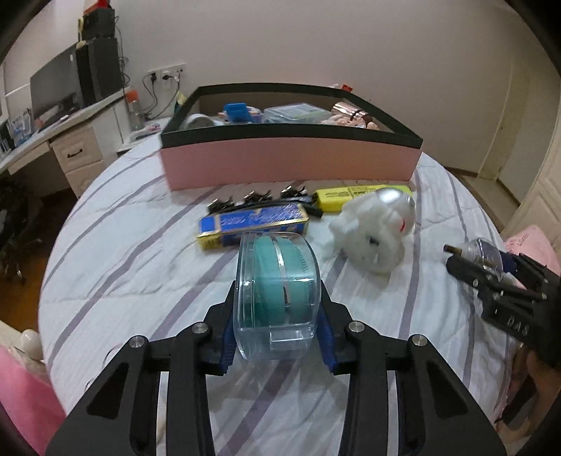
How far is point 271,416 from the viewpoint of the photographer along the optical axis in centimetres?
7.6

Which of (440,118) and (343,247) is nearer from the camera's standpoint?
(343,247)

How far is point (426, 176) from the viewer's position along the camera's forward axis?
0.785ft

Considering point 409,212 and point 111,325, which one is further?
point 409,212

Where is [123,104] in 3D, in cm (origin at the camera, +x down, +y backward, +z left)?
(-70.6, -83.2, 85.2)

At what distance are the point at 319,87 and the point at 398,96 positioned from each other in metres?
1.468

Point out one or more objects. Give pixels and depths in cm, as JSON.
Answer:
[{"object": "pink box", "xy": [288, 161], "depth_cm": 19.3}, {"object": "teal dispenser", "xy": [279, 288], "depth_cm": 8.2}]

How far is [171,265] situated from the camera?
0.134 m

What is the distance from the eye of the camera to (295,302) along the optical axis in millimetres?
82

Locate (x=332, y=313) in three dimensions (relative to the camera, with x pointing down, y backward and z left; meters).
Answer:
(0.035, -0.085, -0.025)

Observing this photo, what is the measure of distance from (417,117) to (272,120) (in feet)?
6.066

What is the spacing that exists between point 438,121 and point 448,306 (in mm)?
2194

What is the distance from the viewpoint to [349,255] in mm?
143

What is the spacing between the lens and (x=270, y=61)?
3.263 feet

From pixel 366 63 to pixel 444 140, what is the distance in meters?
1.254

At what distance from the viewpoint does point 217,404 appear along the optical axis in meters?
0.078

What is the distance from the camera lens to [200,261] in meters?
0.138

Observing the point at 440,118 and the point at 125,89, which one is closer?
the point at 125,89
